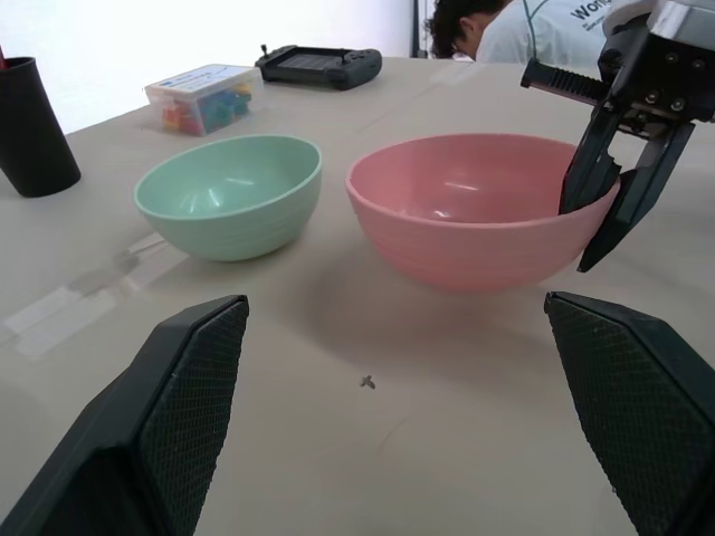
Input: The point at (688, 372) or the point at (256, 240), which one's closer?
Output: point at (688, 372)
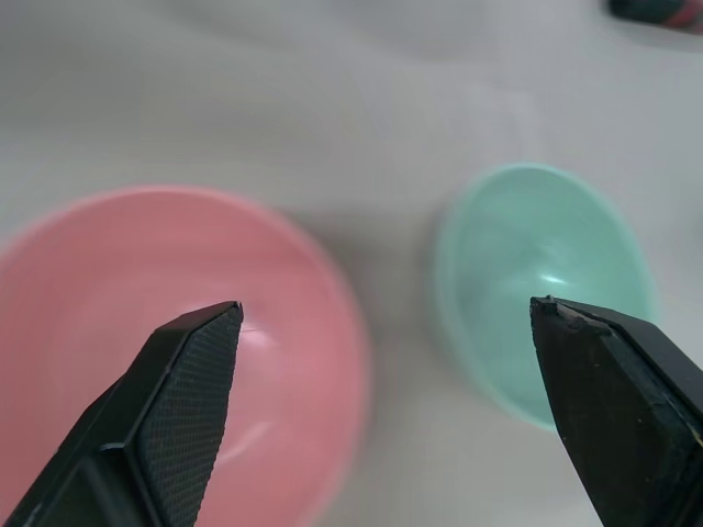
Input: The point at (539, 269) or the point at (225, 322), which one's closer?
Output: point at (225, 322)
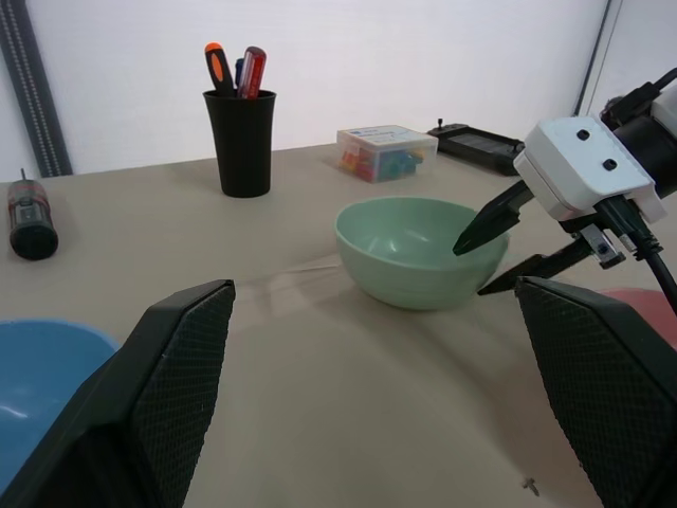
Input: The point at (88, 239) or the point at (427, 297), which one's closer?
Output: point at (427, 297)
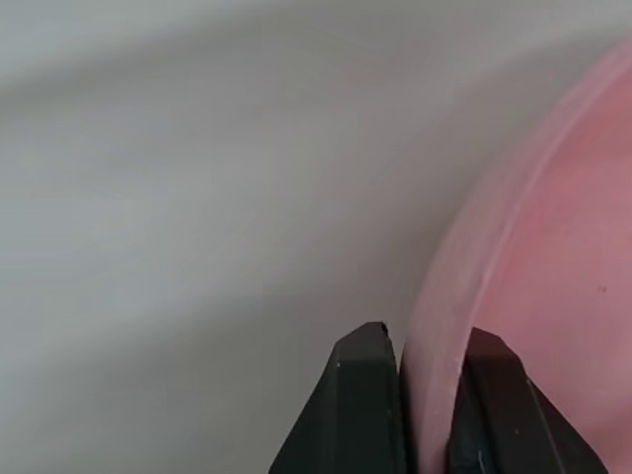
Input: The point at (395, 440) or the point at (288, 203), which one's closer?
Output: point at (395, 440)
